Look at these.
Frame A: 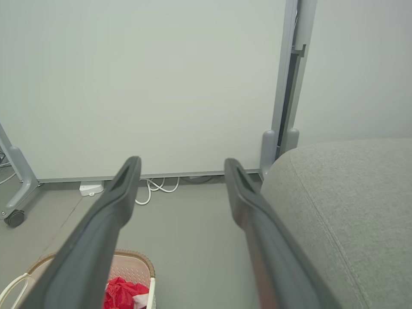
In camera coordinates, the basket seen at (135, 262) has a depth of 0.456 metres.
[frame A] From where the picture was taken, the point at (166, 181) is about 0.899 metres away.
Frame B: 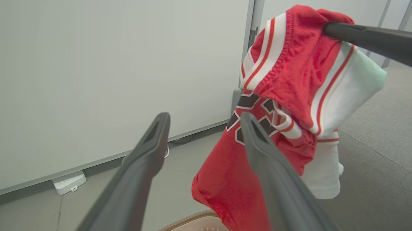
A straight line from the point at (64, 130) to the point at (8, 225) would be 0.331 metres long.
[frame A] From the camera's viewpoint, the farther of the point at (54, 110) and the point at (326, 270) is the point at (54, 110).
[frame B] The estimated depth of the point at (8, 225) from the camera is 0.555 metres.
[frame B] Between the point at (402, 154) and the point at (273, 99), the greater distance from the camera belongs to the point at (402, 154).
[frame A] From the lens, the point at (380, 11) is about 0.549 metres away.
